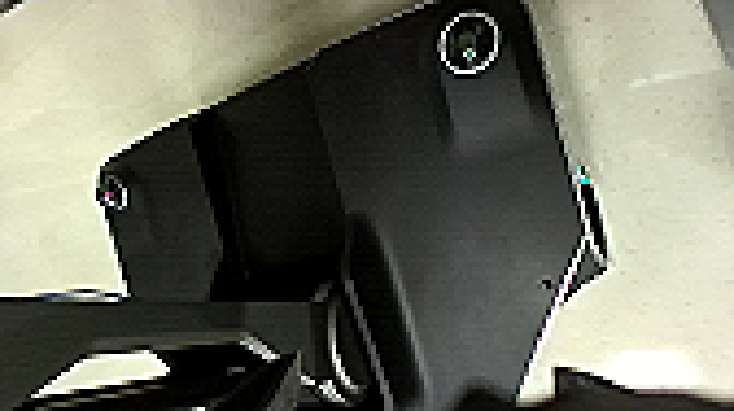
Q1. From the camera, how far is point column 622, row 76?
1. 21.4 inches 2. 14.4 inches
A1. 1. 21.4 inches

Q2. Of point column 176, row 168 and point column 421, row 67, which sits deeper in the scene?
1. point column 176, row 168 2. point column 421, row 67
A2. 1. point column 176, row 168

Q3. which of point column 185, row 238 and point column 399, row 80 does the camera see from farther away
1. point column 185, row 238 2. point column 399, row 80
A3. 1. point column 185, row 238

